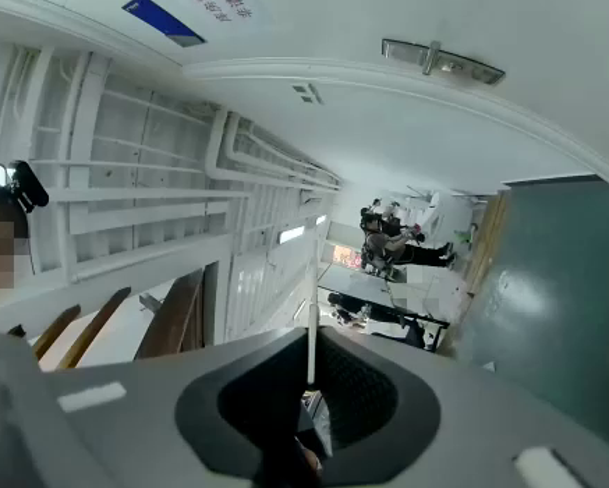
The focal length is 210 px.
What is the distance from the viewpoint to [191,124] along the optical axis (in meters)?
1.373

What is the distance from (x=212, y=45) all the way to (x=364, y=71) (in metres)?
0.532

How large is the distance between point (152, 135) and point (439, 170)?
7.451 feet

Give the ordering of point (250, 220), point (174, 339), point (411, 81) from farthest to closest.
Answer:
1. point (250, 220)
2. point (174, 339)
3. point (411, 81)

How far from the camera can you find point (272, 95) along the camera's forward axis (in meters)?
0.938

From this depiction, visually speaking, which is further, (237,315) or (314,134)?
(237,315)

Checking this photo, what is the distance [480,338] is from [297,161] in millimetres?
2683

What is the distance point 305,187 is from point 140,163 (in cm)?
246.3

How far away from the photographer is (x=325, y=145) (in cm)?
194.0

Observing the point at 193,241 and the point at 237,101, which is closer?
the point at 237,101

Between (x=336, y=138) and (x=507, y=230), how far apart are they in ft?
5.134

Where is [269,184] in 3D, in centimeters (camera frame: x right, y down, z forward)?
(-39.3, -65.8, 228.5)

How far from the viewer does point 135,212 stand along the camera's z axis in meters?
1.083

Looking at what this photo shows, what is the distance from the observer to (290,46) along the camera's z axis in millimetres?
496

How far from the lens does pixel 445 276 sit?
9.052ft

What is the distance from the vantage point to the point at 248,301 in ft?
10.008

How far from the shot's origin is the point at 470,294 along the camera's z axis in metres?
1.660

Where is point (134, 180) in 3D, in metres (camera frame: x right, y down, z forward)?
(-1.118, -0.395, 1.147)

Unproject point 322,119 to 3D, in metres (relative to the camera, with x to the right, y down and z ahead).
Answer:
(0.105, -0.768, 1.170)

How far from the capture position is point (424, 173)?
192.7 cm

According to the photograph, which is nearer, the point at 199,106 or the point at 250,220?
the point at 199,106

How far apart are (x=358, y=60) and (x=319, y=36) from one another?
0.471ft

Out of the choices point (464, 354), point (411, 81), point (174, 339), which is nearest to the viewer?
point (411, 81)
